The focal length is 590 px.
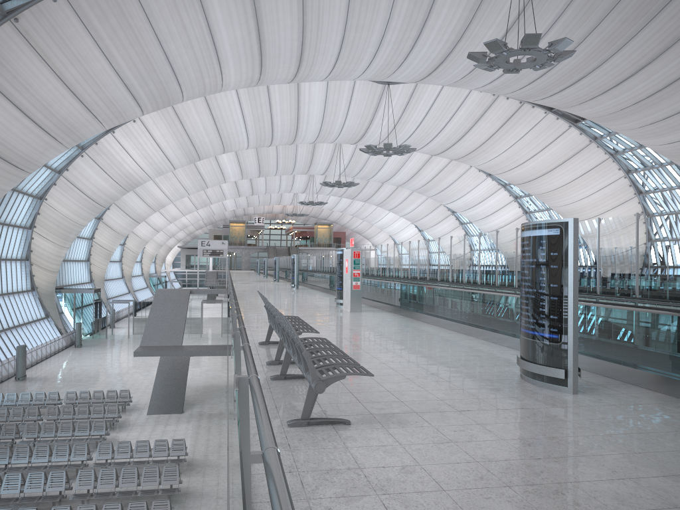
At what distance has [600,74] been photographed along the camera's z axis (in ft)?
101

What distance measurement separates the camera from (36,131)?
85.1 feet

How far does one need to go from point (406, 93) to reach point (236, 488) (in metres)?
44.0

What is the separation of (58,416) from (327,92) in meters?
28.2

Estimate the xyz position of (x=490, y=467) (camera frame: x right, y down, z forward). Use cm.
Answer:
(101, 143, 397)

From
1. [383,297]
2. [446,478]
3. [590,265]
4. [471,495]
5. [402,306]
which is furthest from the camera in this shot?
[383,297]

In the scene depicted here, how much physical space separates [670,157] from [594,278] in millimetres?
33018

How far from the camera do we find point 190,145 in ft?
145

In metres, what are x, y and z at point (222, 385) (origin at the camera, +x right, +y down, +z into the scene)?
(-6.09, 6.78, 30.58)

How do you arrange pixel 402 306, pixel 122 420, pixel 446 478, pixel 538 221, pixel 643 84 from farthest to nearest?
pixel 643 84, pixel 122 420, pixel 402 306, pixel 538 221, pixel 446 478

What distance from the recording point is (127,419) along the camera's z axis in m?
23.8

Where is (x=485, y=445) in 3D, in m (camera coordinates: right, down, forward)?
(1.09, 1.44, 4.44)

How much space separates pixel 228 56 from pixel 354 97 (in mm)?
17145

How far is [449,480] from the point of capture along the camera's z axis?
372 centimetres

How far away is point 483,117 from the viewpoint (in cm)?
4533

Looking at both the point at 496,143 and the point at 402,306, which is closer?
the point at 402,306

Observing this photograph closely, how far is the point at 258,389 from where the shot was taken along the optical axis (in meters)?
2.15

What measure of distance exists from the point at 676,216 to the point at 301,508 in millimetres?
7394

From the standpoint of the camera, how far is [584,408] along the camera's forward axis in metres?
5.65

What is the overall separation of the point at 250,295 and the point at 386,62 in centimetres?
1444

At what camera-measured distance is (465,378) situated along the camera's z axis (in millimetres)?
7072

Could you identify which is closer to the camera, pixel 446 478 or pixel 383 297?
pixel 446 478

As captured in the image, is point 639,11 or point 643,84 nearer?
point 639,11
